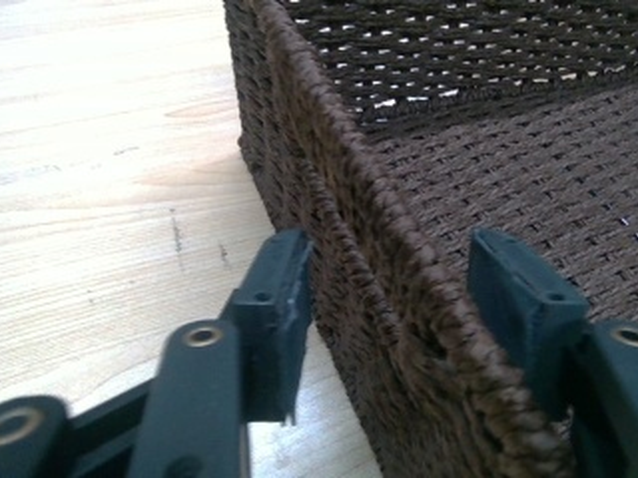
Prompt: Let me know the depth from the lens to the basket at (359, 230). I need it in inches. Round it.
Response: Estimated at 4 in.

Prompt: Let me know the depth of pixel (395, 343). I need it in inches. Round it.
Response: Estimated at 4 in.

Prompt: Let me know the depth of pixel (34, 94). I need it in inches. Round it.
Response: Estimated at 12 in.

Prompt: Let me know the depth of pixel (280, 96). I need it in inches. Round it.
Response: Estimated at 6 in.

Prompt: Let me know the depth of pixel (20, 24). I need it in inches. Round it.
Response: Estimated at 13 in.

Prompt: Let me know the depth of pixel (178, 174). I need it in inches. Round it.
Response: Estimated at 10 in.

